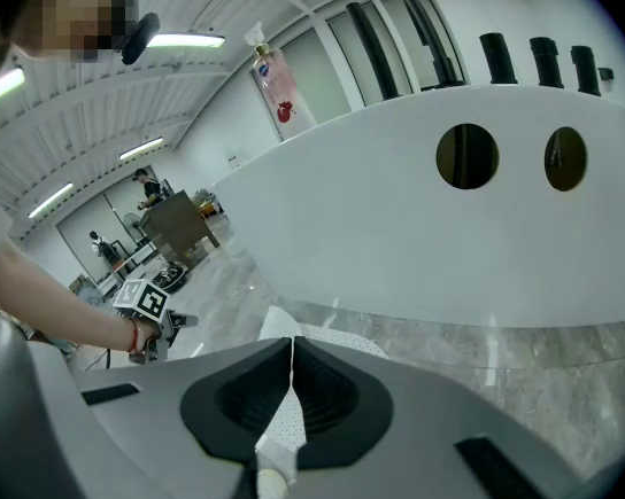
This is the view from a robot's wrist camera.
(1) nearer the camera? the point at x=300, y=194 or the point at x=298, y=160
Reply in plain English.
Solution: the point at x=298, y=160
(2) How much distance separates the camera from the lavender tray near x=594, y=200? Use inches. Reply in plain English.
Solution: This image doesn't seem to have a lavender tray in it.
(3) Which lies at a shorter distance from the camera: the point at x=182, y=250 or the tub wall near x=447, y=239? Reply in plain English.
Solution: Should be the tub wall near x=447, y=239.
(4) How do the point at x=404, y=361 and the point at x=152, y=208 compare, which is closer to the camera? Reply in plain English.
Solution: the point at x=404, y=361
